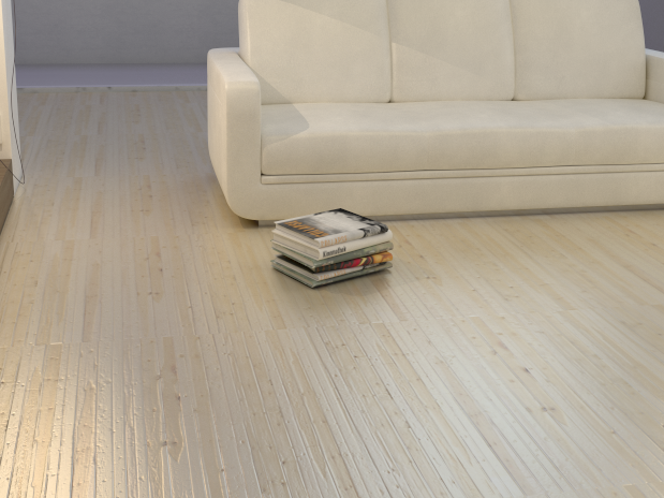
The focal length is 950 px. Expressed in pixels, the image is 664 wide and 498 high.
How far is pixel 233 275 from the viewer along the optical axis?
10.2 ft

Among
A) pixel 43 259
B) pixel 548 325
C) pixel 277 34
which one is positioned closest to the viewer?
pixel 548 325

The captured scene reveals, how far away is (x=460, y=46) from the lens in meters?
4.13

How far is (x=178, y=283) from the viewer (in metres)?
3.03

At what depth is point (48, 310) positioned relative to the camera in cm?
280

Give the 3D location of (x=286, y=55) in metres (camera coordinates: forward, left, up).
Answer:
(3.97, 0.19, 0.82)

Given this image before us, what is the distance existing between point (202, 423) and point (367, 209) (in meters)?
1.61

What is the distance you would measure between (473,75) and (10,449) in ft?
8.96

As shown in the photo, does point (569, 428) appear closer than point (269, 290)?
Yes

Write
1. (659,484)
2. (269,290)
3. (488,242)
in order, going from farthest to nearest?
(488,242)
(269,290)
(659,484)

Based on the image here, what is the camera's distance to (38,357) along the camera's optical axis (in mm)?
2506

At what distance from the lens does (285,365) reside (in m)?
2.50

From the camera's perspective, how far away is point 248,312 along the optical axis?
283 centimetres

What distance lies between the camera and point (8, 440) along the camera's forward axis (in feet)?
6.94

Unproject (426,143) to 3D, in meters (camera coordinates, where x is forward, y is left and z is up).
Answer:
(3.63, -0.36, 0.40)

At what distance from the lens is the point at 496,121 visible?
3731 mm

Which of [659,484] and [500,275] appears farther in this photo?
[500,275]

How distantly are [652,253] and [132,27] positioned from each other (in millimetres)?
5070

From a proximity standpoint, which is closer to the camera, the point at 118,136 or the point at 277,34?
the point at 277,34

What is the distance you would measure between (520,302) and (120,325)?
3.97 ft

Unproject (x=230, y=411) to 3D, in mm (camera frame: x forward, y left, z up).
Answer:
(2265, 240, -381)

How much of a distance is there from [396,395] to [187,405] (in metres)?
0.51

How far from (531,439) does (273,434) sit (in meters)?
0.58
